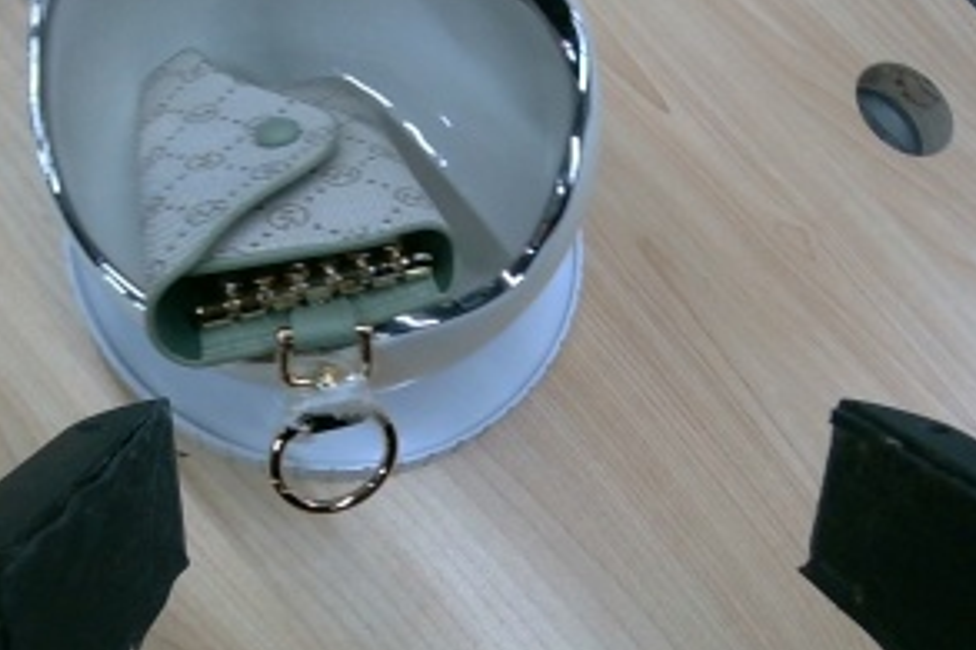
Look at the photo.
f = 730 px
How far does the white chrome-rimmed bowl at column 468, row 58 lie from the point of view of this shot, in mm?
190 millimeters
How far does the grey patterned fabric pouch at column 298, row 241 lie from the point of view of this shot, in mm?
141 millimeters
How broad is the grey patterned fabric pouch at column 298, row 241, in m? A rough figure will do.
0.06 meters
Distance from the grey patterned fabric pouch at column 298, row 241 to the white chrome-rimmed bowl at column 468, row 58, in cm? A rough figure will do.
8 centimeters
